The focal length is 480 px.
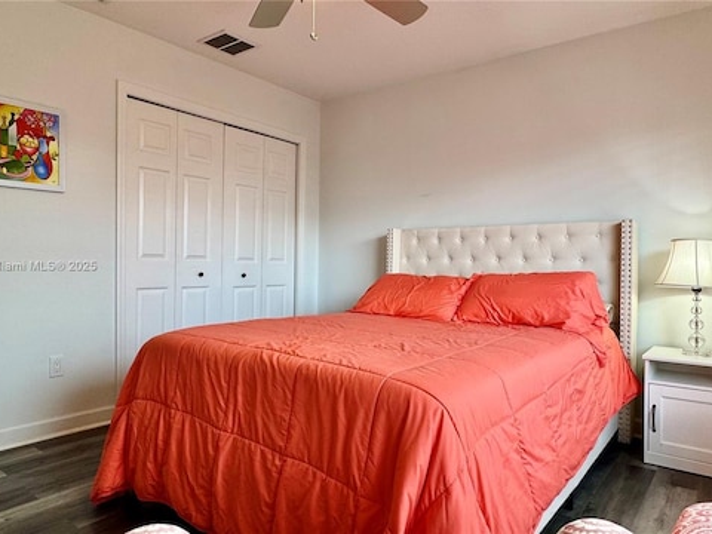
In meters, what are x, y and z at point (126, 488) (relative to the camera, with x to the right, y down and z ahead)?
(-0.97, 0.94, 2.08)

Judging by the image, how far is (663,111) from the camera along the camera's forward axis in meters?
2.69

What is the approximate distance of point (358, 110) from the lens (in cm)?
418

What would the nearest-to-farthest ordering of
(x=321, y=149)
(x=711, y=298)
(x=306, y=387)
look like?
(x=306, y=387), (x=711, y=298), (x=321, y=149)

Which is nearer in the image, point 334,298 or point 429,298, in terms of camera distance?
point 429,298

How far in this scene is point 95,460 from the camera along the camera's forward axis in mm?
2538

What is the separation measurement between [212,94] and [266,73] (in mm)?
463

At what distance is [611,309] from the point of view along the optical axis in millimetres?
2743

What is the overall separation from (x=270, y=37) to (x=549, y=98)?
6.19 ft

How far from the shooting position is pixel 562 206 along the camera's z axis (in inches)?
120

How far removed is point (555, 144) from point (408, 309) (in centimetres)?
146

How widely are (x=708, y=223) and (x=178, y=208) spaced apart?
10.9ft

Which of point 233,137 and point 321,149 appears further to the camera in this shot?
point 321,149

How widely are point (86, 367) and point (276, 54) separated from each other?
242 centimetres

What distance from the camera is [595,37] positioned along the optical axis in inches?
115

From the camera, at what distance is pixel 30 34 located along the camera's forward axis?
2757 mm

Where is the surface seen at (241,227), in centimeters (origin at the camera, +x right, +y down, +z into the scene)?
(-91, -31, 388)

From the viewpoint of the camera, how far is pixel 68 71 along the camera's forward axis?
114 inches

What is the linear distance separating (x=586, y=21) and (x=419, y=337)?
2191 millimetres

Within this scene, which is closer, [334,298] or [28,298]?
[28,298]

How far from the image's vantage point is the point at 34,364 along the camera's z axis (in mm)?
2837

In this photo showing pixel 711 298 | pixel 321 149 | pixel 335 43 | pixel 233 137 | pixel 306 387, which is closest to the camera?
pixel 306 387

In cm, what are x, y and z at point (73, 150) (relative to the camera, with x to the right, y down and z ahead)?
(-167, -69, 294)
